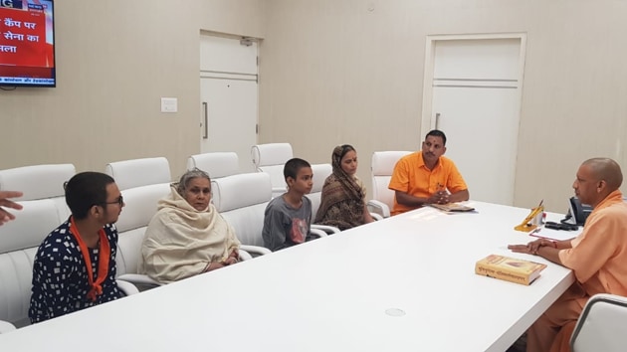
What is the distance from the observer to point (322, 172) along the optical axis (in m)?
4.25

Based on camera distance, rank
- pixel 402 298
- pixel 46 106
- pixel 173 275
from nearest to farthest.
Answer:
pixel 402 298, pixel 173 275, pixel 46 106

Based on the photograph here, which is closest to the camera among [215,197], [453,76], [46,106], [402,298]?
[402,298]

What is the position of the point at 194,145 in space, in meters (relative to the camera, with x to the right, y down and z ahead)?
(-1.35, -0.34, 6.23)

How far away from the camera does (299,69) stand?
6.87m

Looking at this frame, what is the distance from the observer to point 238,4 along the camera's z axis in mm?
6555

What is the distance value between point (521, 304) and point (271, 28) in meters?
5.64

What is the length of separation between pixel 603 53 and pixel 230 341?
15.2 ft

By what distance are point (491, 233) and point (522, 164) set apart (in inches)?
103

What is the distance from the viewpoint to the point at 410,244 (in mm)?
2848

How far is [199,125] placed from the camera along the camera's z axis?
627 centimetres

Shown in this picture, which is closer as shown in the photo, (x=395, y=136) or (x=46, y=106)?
(x=46, y=106)

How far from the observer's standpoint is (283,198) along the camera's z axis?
10.9 feet

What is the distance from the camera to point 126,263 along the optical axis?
2.79 meters

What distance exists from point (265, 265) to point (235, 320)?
61 cm

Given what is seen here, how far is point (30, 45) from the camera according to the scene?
4.64 m

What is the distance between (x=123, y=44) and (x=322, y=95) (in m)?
2.41

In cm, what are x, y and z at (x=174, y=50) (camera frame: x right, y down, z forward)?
(-149, -135, 588)

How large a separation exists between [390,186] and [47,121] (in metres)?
3.11

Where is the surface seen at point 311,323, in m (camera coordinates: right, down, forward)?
(-0.01, 0.48, 1.79)

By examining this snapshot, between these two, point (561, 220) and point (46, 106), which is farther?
point (46, 106)

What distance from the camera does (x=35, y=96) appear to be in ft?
15.7

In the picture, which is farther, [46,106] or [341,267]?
[46,106]
